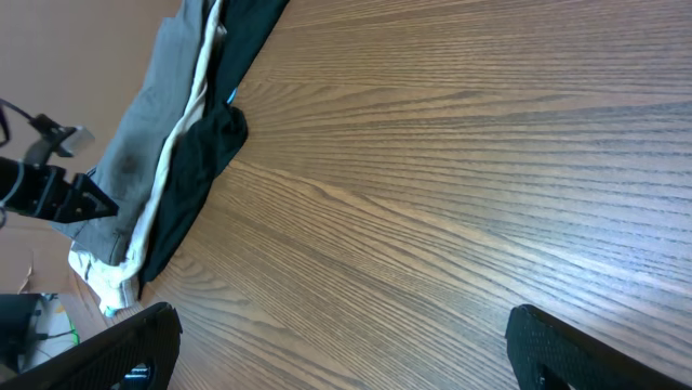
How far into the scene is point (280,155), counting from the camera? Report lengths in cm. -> 46.1 centimetres
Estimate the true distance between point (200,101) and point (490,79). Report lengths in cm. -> 44.1 centimetres
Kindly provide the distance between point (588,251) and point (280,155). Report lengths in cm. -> 34.7 centimetres
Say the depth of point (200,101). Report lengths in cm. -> 56.2 centimetres
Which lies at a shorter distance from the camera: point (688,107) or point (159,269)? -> Point (688,107)
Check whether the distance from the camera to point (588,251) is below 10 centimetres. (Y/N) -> N
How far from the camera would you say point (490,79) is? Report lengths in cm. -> 31.4 centimetres
